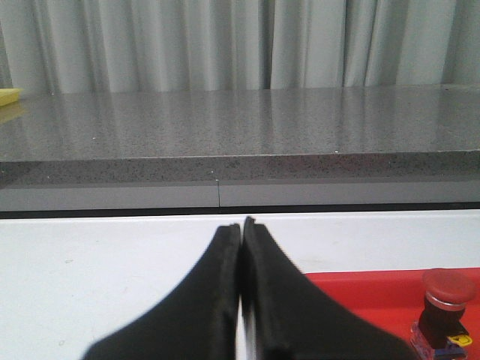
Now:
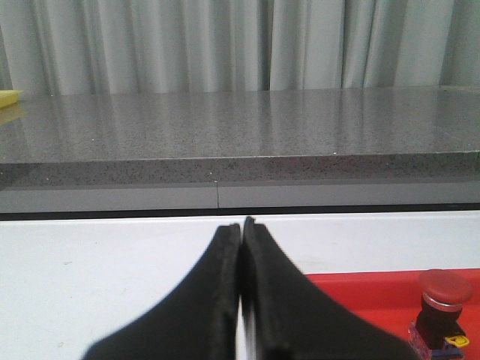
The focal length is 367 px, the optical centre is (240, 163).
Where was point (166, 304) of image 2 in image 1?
on the gripper
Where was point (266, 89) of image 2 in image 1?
[267, 88]
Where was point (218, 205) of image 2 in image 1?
[219, 203]
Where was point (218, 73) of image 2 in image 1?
[219, 71]
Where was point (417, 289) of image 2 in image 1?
[420, 289]
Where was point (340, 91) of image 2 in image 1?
[342, 89]
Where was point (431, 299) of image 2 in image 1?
[434, 298]
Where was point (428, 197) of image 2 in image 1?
[430, 196]
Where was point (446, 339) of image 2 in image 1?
[449, 338]
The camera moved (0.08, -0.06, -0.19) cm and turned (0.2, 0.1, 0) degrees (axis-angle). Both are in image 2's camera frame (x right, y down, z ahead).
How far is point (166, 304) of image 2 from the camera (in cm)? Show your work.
In image 1: it moves with the camera, so can't triangulate
Depth ≈ 7.4 cm
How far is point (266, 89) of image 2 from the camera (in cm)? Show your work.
In image 1: (267, 88)
Lens distortion: small
With the camera's turn undone = (267, 88) rotated by (-0.2, -0.1, 0) degrees = (266, 89)
Parallax in x = 266 - 266 = 0 px, too small to triangulate
Depth ≈ 109.2 cm
